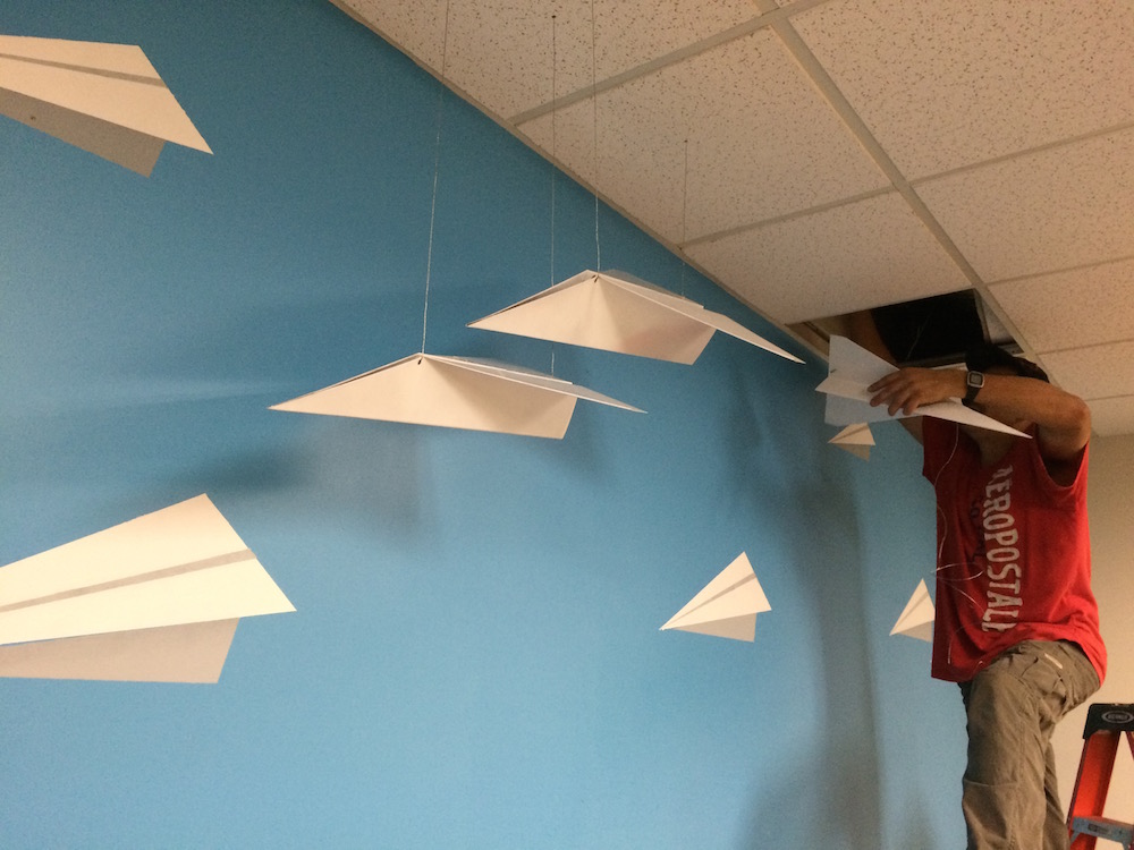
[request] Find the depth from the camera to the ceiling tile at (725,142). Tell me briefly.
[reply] Its depth is about 1.54 metres.
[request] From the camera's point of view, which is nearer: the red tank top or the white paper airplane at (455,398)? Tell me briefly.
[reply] The white paper airplane is in front.
